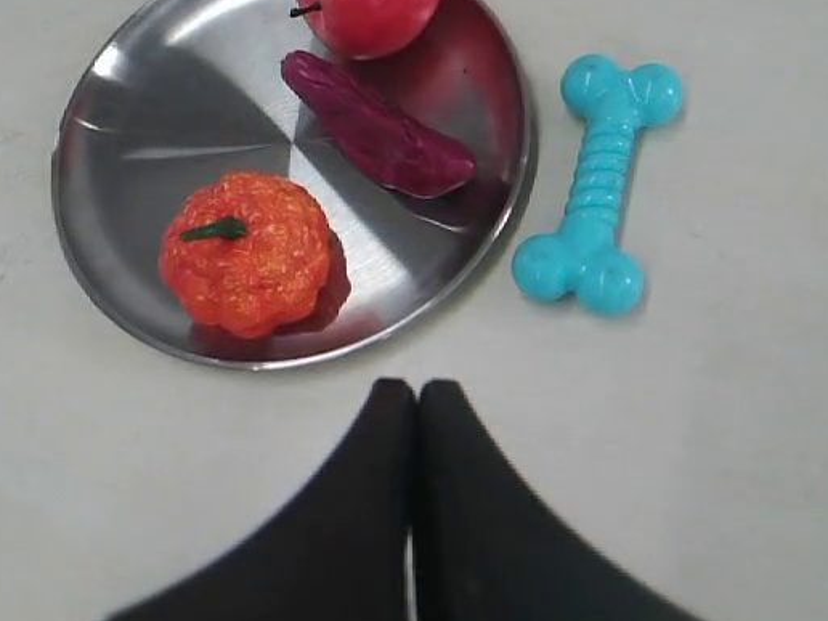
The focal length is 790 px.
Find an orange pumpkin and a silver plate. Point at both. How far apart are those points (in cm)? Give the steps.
Orange pumpkin: at (246, 252), depth ≈ 35.5 cm
Silver plate: at (143, 113), depth ≈ 45.0 cm
Offset across the image ≈ 10.9 cm
Depth offset = 45.0 - 35.5 = 9.5 cm
Total distance = √(offset across the image² + depth offset²) = √(10.9² + 9.5²) = 14.5 cm
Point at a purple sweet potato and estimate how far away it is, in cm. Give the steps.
Position in the image: (376, 122)
Edges: (282, 72), (457, 188)
Apparent span = √((457 - 282)² + (188 - 72)²) = 210 px
True span ≈ 11.3 cm
Distance from the camera = focal length · true span / apparent span = 790 · 11.3 / 210 = 42.5 cm
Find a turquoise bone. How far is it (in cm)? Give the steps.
Position in the image: (600, 180)
Edges: (574, 296), (621, 66)
Apparent span = √((621 - 574)² + (296 - 66)²) = 235 px
True span ≈ 11.8 cm
Distance from the camera = focal length · true span / apparent span = 790 · 11.8 / 235 = 39.7 cm
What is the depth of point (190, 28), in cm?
46.7
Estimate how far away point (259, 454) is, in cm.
37.0
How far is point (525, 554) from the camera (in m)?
0.07
